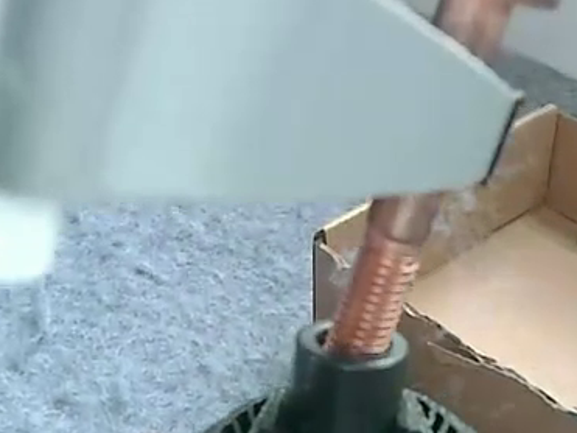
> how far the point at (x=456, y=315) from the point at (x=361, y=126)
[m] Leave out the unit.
0.225
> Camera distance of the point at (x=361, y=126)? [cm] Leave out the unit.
6.7
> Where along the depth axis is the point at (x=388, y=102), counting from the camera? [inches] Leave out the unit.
2.7
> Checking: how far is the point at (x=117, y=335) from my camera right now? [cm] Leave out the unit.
27.3
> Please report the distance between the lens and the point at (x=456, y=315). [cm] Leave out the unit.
27.8
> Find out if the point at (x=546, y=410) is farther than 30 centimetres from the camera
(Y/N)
N
